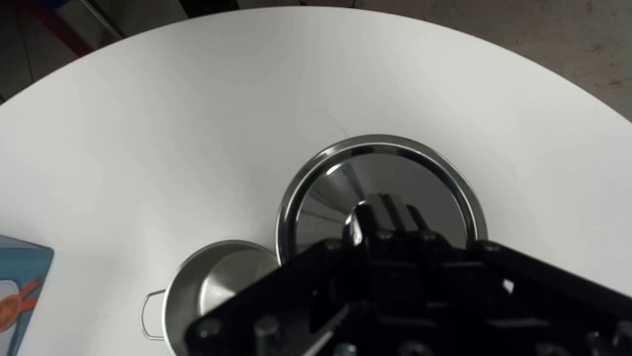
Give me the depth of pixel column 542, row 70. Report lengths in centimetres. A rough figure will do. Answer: 35
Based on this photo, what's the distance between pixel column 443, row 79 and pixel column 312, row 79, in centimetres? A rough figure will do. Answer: 13
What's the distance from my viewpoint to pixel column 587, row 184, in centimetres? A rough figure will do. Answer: 33
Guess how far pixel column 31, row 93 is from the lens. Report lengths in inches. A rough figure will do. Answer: 14
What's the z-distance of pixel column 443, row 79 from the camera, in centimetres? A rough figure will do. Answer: 36
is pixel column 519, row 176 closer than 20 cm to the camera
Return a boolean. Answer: False
